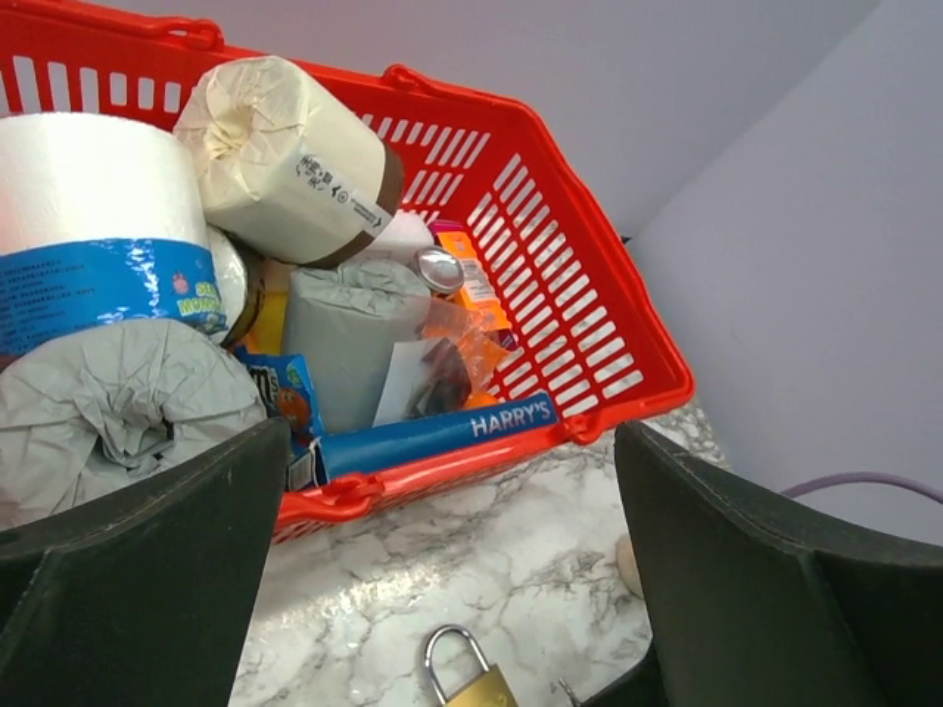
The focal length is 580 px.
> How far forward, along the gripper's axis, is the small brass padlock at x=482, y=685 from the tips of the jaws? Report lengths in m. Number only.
0.016
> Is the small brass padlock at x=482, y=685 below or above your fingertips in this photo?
below
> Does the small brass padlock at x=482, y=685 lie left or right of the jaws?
right
